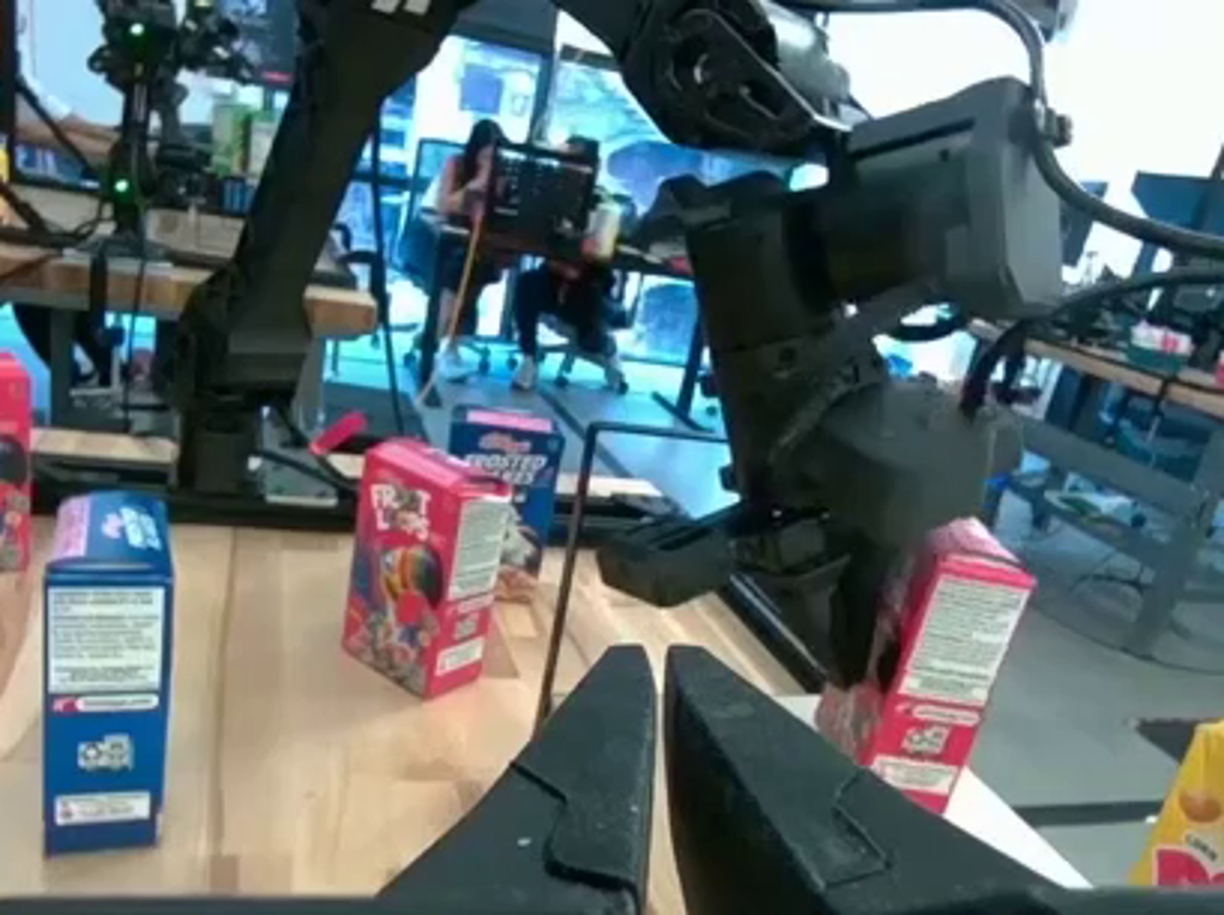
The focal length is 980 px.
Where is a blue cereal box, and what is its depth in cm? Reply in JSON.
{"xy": [106, 572], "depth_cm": 33.7}
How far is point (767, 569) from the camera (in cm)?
38.9
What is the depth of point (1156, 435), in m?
3.495
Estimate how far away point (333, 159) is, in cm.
57.1
